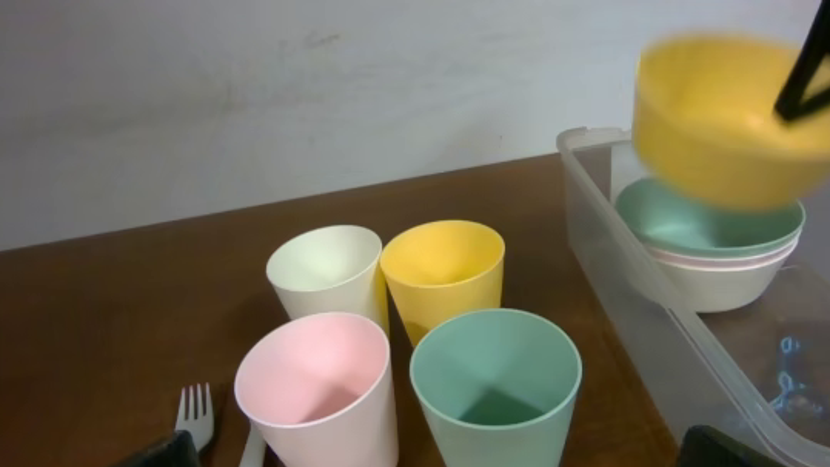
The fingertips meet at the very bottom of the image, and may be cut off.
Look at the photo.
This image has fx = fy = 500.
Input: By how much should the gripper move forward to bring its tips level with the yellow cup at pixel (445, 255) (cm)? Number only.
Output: 24.7
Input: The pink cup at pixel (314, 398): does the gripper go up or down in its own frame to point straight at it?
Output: down
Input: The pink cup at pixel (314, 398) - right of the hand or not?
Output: No.
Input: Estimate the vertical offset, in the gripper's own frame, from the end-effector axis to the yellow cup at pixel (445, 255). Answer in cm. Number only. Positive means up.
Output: -6.5
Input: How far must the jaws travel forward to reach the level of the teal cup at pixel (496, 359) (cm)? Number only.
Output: 15.1
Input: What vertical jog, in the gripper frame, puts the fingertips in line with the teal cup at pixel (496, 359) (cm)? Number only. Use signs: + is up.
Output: -8.5
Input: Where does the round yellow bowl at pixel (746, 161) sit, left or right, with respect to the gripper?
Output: right
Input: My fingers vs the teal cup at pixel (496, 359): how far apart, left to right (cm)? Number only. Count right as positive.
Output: 2.8
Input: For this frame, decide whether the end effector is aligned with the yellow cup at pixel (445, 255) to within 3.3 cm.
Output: No.
